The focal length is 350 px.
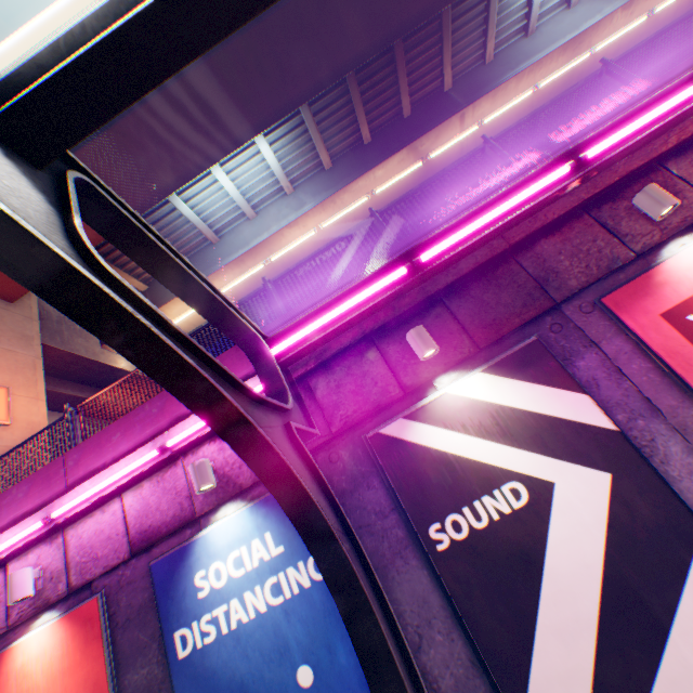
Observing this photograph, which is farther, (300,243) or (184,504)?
(300,243)

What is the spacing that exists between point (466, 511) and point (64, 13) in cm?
532

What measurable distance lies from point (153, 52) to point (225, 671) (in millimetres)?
6191

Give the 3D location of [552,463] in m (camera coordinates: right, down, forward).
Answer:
(2.41, 1.37, 4.04)

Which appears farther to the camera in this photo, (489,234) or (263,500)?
(263,500)

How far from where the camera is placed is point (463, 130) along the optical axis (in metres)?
13.3

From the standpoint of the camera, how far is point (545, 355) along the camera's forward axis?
446cm

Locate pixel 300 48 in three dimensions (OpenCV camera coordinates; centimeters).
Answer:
(-117, -757, 880)

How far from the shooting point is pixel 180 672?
4.43 m

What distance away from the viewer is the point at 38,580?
5.57m

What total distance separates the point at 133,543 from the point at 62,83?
5.86 m

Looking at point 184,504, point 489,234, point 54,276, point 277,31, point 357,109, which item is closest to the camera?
point 54,276

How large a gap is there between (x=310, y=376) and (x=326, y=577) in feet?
9.38

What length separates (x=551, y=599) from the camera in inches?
143

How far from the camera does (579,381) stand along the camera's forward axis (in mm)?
4371

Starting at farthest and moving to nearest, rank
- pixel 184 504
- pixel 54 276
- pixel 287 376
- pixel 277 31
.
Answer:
pixel 277 31 > pixel 184 504 > pixel 287 376 > pixel 54 276

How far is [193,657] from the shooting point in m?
4.44

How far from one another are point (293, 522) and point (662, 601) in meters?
3.70

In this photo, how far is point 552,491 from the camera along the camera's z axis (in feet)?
13.0

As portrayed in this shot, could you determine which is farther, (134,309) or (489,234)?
(489,234)

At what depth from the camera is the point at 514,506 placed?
4.01 metres

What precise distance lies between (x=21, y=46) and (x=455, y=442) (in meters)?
4.98

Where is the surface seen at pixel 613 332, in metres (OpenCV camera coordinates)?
(3.42, -0.17, 4.45)
